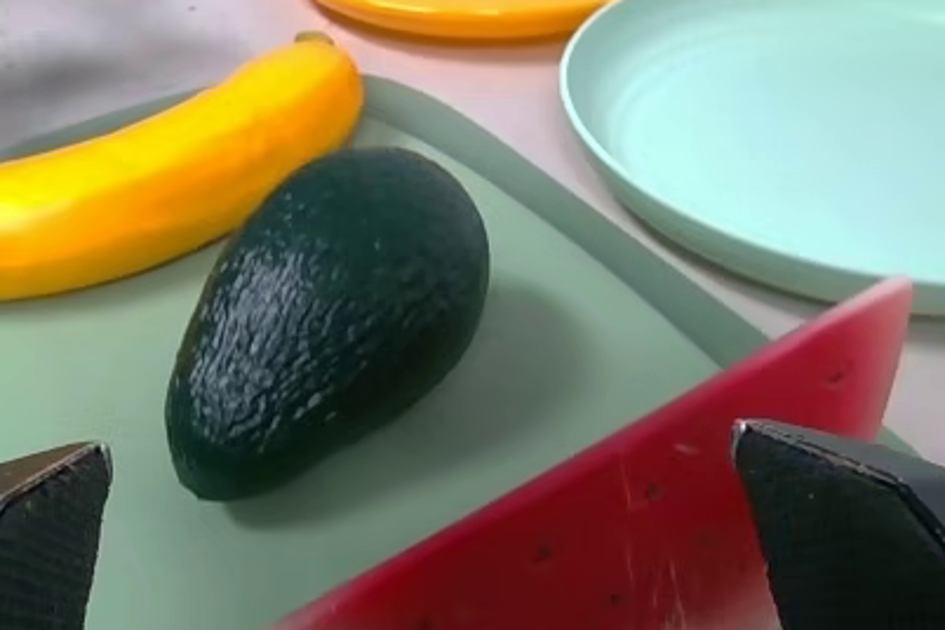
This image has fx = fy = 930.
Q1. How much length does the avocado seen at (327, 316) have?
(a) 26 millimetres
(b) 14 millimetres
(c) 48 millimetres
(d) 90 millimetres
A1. (d) 90 millimetres

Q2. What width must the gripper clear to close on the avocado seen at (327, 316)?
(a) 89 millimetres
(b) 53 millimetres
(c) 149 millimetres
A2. (b) 53 millimetres

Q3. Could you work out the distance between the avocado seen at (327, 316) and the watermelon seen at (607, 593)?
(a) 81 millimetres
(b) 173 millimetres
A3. (a) 81 millimetres

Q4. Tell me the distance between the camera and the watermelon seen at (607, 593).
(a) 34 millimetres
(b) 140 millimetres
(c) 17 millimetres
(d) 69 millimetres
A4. (b) 140 millimetres

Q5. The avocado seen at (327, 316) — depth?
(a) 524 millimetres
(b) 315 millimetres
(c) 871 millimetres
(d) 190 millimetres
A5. (d) 190 millimetres

